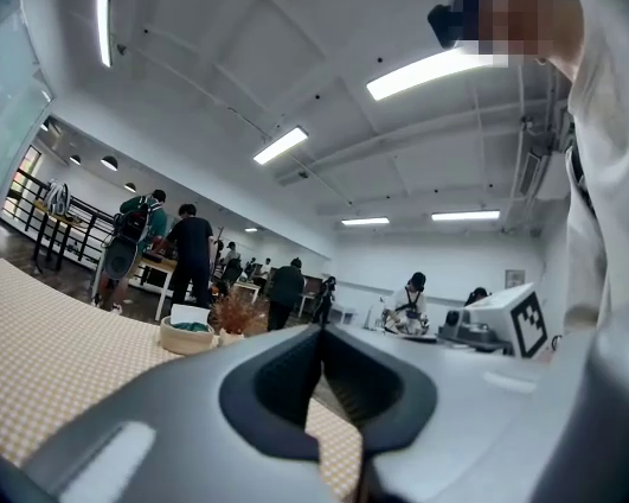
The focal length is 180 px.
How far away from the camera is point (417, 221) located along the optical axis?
13.600ft

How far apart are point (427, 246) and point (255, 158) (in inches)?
178.34

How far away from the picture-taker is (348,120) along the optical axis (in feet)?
7.61

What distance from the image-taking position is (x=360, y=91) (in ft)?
5.92

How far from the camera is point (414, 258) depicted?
442.4 centimetres

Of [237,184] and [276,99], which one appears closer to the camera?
[276,99]

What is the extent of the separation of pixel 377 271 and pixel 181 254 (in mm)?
4644

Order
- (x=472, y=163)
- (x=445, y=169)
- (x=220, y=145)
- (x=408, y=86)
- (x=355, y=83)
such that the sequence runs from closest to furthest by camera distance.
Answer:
(x=408, y=86)
(x=355, y=83)
(x=472, y=163)
(x=445, y=169)
(x=220, y=145)

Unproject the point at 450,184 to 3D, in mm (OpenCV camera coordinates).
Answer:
(2559, -1211, 2696)

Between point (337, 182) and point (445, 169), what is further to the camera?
point (337, 182)

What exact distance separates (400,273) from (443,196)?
2.30 metres

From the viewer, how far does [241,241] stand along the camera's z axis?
5.15 metres

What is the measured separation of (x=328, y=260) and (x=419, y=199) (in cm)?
349.3

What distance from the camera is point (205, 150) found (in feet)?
9.82

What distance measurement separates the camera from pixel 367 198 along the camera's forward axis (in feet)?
13.14

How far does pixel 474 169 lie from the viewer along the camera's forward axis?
7.142 ft

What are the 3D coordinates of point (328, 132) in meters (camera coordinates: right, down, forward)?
(0.239, -2.020, 2.631)

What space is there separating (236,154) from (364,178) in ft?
9.41

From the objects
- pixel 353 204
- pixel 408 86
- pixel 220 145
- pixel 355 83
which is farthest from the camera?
pixel 353 204

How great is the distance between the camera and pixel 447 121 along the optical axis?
170.8 centimetres

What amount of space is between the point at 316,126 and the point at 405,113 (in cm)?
143.3

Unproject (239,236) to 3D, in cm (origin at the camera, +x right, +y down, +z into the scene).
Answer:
(-225.8, -42.6, 514.4)
